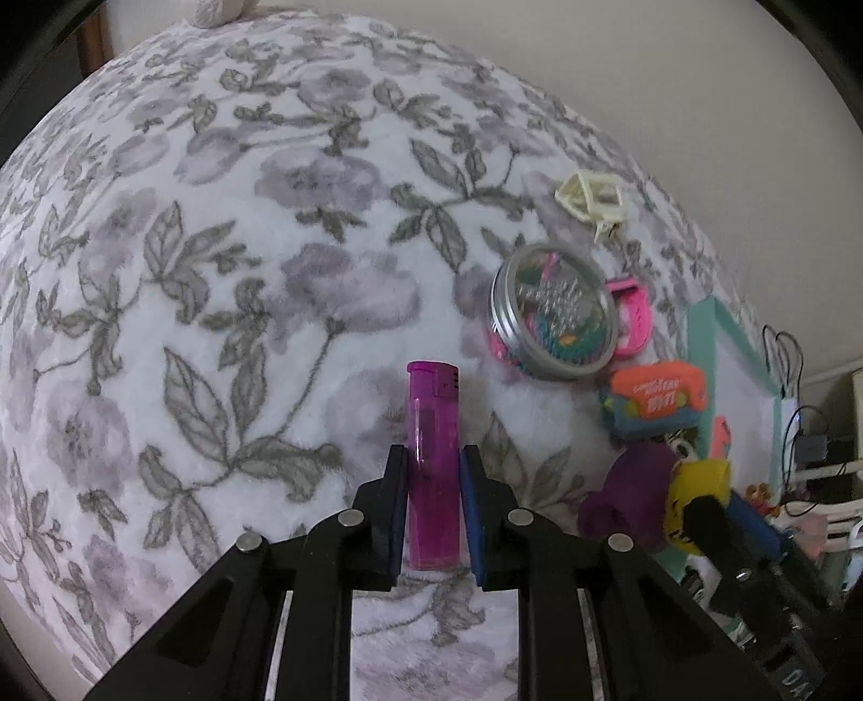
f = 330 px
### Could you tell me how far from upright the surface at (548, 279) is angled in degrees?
84

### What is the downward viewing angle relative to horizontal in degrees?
67

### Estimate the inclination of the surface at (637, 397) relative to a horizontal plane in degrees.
28

